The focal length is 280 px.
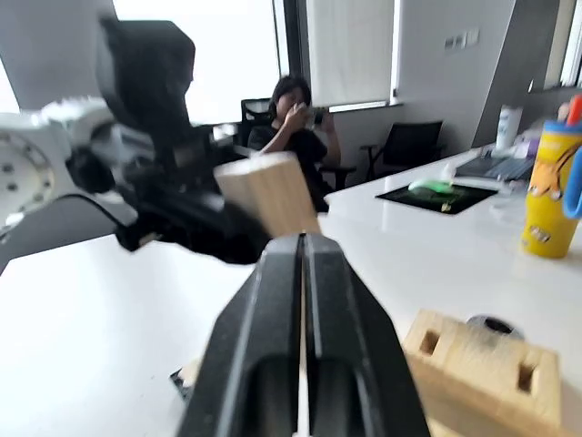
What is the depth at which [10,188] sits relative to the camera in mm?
196

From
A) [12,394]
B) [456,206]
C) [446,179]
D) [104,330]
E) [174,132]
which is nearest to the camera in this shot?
[174,132]

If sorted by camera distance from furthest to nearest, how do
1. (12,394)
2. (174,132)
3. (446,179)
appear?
(446,179) > (12,394) > (174,132)

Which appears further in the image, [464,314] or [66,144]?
[464,314]

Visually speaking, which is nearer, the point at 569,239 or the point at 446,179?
the point at 569,239

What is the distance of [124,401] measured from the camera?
275 mm

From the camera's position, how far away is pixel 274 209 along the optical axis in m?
0.152

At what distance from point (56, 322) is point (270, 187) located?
0.437m

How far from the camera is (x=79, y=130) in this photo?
0.208 metres

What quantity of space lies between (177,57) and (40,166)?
135 millimetres

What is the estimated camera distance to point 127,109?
169 millimetres

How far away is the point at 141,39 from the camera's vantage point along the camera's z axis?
15.6 centimetres

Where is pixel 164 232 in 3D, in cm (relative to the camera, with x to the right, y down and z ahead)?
(-9.8, 0.0, 20.8)

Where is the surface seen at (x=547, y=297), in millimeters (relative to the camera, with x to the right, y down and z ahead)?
(334, 85, 362)

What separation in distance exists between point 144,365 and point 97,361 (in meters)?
0.062

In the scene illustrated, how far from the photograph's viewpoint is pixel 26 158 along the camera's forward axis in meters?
0.197

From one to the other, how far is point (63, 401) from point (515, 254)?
654mm

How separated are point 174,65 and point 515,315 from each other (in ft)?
1.418

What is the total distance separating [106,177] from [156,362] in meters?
0.217

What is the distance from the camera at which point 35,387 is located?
0.968 feet

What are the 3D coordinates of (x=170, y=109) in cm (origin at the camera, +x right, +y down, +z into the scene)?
(-8.1, -8.1, 18.1)

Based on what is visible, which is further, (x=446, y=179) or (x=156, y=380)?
(x=446, y=179)

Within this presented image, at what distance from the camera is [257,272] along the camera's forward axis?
73mm
